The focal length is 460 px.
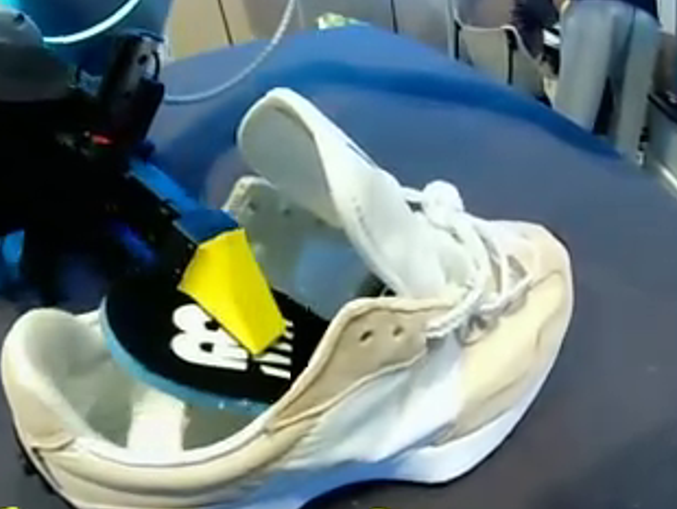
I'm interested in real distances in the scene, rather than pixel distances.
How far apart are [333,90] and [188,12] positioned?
177.5cm

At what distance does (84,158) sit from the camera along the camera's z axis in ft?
0.475

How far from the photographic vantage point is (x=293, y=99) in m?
0.130

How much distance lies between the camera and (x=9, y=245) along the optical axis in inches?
12.31

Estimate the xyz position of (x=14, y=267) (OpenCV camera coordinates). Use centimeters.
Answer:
(-26.2, 0.2, 31.2)

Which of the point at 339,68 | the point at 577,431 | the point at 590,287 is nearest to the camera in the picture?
the point at 577,431

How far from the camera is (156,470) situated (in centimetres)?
12.1

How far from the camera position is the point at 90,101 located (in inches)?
5.88

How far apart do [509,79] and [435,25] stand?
0.441 metres

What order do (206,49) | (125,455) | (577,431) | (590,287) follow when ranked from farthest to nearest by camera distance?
(206,49) > (590,287) > (577,431) > (125,455)

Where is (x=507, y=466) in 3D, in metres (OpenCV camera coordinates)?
(0.091, 0.098, 0.205)

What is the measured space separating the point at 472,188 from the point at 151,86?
0.306m

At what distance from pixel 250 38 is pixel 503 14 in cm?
120.9

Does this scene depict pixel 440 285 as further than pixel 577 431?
No

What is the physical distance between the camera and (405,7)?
6.588 ft

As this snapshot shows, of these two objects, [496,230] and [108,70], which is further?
[496,230]

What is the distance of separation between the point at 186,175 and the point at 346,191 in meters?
0.361

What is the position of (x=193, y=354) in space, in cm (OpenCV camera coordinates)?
(-4.4, 3.0, 13.3)

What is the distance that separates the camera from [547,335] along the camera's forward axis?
20.5cm

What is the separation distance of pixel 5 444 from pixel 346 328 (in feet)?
0.752

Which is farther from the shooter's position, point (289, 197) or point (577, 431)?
point (577, 431)

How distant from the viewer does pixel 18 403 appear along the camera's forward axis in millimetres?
110

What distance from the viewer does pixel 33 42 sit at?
182 millimetres
